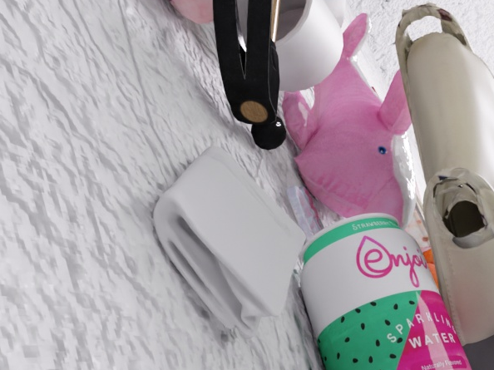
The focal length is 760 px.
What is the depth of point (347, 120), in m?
0.692
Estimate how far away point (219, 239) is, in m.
0.391
